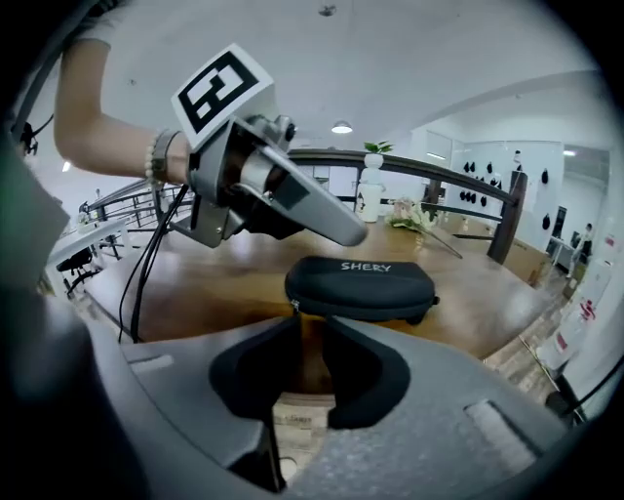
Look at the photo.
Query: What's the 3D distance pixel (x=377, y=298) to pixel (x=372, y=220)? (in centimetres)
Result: ~43.2cm.
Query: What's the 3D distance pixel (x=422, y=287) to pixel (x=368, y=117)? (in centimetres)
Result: ~449.9cm.
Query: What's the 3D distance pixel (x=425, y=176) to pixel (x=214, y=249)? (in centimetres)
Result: ~99.3cm.
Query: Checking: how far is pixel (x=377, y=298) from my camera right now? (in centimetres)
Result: ~11.5cm.
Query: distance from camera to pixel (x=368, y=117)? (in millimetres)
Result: ~2886mm.
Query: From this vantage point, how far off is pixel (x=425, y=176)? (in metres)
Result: ~0.645m.
